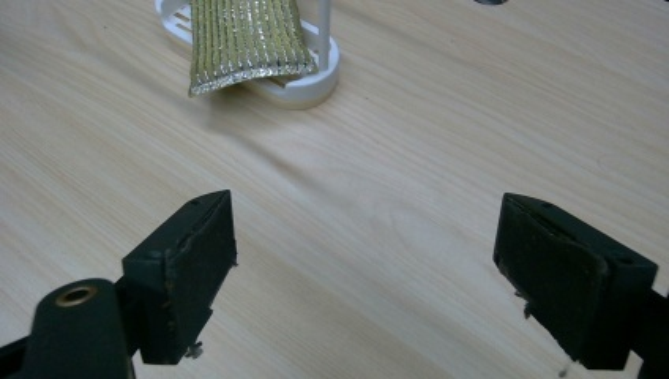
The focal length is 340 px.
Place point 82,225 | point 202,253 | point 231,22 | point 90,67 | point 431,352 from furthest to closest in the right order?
1. point 90,67
2. point 231,22
3. point 82,225
4. point 431,352
5. point 202,253

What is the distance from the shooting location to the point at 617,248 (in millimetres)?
66

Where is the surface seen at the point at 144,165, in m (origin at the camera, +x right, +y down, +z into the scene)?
(-0.136, -0.017, 0.246)

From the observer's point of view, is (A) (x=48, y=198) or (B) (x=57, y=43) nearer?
(A) (x=48, y=198)

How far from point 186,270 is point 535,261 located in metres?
0.077

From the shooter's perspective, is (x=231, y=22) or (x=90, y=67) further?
(x=90, y=67)

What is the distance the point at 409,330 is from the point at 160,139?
21.9 cm

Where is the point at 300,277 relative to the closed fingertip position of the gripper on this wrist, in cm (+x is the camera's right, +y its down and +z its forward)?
(-3.0, 4.9, 10.3)

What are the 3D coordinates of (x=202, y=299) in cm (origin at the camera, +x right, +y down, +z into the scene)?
(-3.0, 2.5, 7.7)

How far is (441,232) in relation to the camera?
0.230 metres

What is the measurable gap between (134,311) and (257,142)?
200 millimetres

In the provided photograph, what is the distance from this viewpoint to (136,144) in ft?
0.829

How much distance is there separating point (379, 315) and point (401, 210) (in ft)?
0.230

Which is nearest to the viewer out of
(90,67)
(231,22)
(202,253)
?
(202,253)

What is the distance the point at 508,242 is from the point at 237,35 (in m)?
0.232

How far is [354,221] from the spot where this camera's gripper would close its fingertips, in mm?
121

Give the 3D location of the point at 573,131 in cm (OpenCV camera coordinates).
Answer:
(18.8, -4.5, 26.8)

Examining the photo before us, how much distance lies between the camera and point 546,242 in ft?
0.245

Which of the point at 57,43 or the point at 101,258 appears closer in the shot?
the point at 101,258

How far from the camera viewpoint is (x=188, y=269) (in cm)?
7.0

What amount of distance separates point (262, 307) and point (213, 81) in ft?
0.509

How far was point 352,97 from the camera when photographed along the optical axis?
10.84 inches

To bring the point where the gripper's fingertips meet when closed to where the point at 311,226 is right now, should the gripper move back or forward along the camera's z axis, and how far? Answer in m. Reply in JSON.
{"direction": "forward", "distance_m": 0.117}

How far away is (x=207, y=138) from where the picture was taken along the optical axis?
256mm

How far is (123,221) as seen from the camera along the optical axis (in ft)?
0.748

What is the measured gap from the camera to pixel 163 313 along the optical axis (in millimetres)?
66

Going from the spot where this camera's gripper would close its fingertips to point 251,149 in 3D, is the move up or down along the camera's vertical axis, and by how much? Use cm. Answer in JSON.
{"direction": "up", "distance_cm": 3.6}
